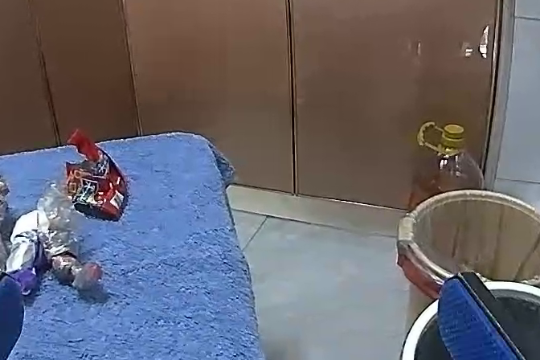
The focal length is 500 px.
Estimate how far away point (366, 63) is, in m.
1.023
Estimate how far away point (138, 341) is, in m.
0.340
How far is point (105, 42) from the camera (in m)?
1.194
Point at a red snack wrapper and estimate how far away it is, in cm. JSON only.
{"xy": [94, 183], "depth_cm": 50.4}
